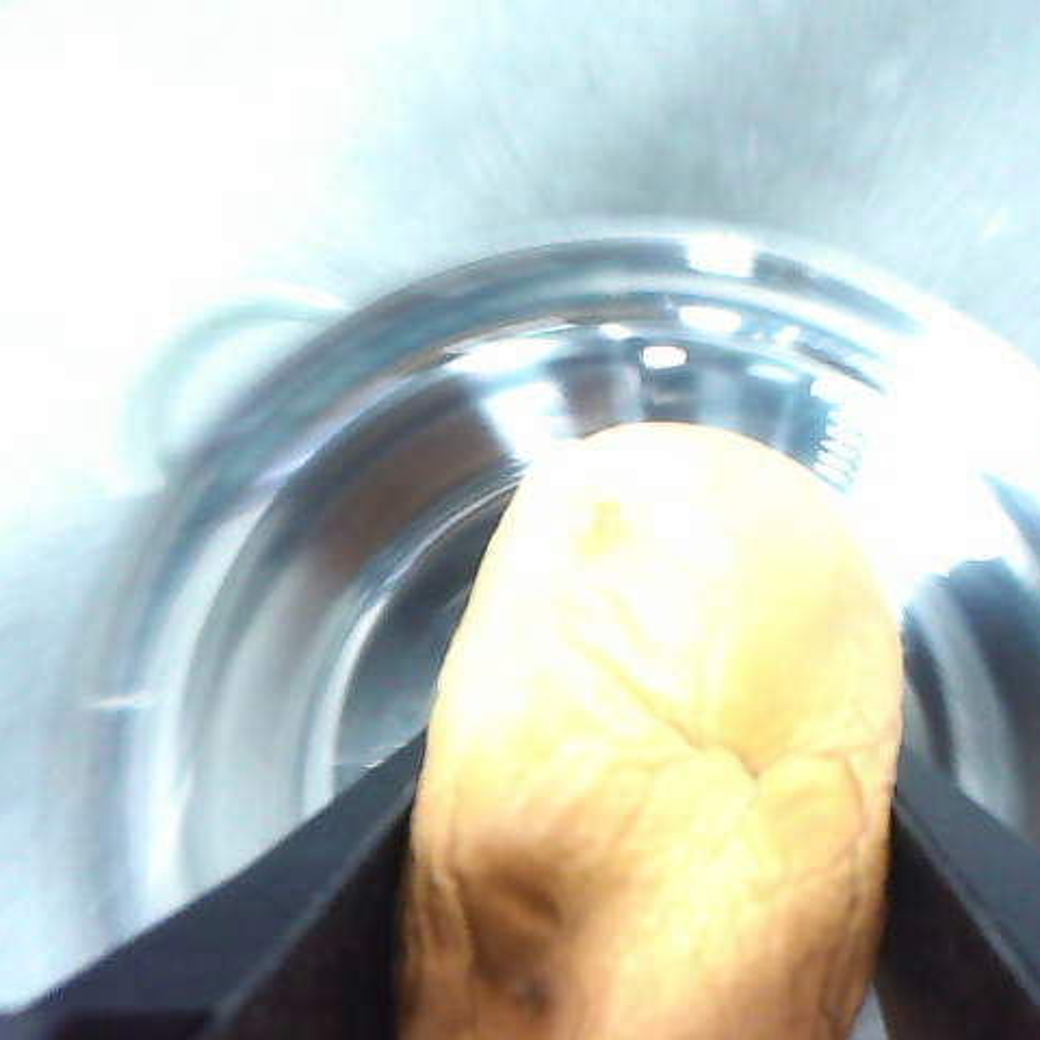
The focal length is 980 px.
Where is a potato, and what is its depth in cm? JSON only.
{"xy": [651, 817], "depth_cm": 9.1}
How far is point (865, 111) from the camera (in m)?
0.413
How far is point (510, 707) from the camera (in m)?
0.096
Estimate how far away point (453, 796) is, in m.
0.095
